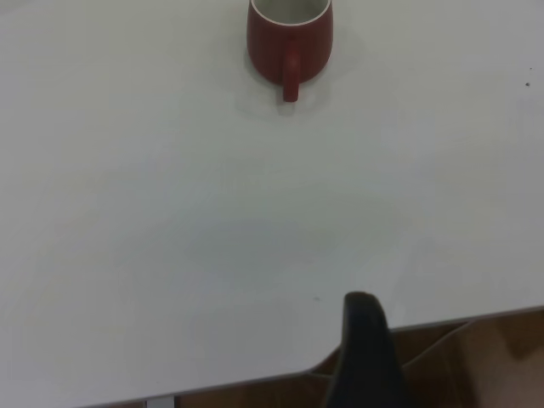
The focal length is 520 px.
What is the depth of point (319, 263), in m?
0.485
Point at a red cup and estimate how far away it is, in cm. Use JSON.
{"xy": [290, 31], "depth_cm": 49.9}
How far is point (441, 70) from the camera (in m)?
0.581
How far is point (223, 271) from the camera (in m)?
0.481
